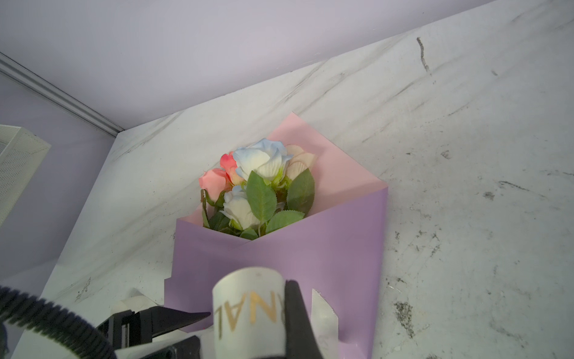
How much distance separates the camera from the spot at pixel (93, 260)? approximately 17.3 in
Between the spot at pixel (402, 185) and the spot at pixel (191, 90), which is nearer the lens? the spot at pixel (402, 185)
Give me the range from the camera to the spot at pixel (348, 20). approximately 13.6 in
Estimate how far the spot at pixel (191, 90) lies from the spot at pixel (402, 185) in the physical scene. approximately 19.9 in
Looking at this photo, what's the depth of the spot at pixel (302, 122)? approximately 13.8 in
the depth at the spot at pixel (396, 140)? approximately 10.7 in
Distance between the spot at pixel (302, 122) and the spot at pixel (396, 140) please approximately 5.8 in
